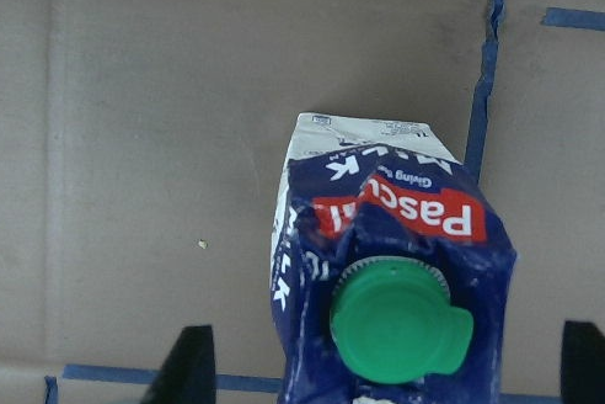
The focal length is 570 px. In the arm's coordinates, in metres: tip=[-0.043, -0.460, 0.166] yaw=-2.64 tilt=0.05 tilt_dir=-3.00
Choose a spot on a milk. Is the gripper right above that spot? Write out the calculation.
Milk: at (383, 278)
Where the gripper would land: (384, 338)
Offset right in the image ≈ -0.001 m
Offset up in the image ≈ 0.023 m
Image right, in the arm's axes = (cos(yaw), sin(yaw)) = (cos(-2.64), sin(-2.64)) = (-0.877, -0.481)
Image up, in the arm's axes = (-sin(yaw), cos(yaw)) = (0.481, -0.877)
Move = offset right × image right + offset up × image up = -0.001 × (-0.877, -0.481) + 0.023 × (0.481, -0.877) = (0.012, -0.020) m
Target = tip + move = (-0.043, -0.460) + (0.012, -0.020) = (-0.031, -0.480) m
Length of the move = √(0.012² + (-0.020)²) = 0.023 m
Lined up (within 0.02 m)? 0.023 ≥ 0.02, so no
